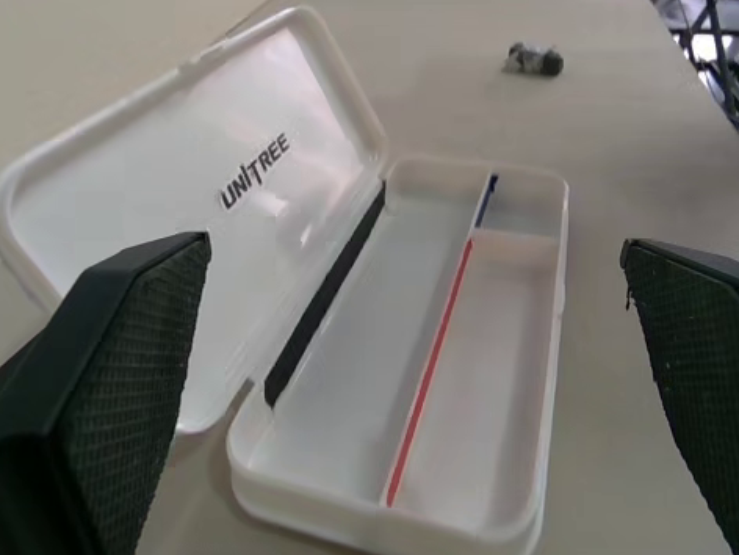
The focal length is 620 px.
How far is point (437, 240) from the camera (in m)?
0.29
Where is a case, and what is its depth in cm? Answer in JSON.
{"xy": [384, 295], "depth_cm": 25.5}
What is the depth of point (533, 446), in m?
0.19
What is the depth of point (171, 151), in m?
0.20
